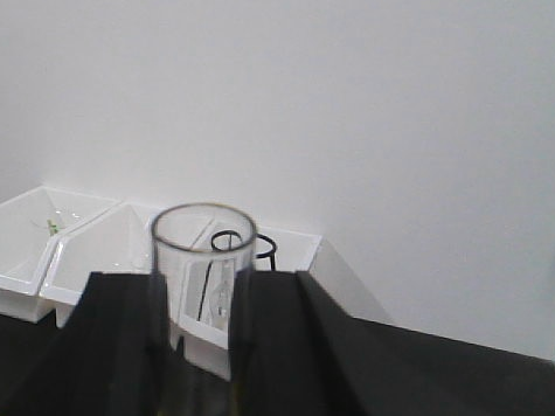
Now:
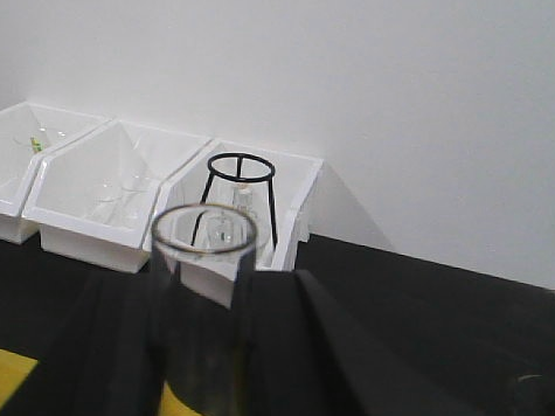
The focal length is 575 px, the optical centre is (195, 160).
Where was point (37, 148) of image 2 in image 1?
[54, 230]
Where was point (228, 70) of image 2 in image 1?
[230, 154]
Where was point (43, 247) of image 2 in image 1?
[58, 325]
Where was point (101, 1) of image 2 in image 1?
[113, 95]
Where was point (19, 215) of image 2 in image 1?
[37, 294]
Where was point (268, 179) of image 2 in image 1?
[270, 255]
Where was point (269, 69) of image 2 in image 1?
[267, 153]
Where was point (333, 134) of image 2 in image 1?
[330, 212]
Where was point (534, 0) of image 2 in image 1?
[503, 89]
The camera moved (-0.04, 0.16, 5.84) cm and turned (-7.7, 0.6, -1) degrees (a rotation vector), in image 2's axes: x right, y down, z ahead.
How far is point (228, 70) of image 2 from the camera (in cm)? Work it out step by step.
Match in image 1: (230, 154)
Lens distortion: small
Corrected for the turn = (230, 154) rotated by (7.7, -0.6, 1) degrees = (225, 77)
Parallax in y = 77 - 70 = 7 px, too small to triangulate
Depth by eye ≈ 78.8 cm
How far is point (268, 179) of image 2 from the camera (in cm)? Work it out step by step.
Match in image 1: (270, 255)
Lens distortion: small
Corrected for the turn = (270, 255) rotated by (7.7, -0.6, 1) degrees = (262, 178)
Parallax in x = 262 - 268 = -6 px, too small to triangulate
Depth by eye ≈ 66.8 cm
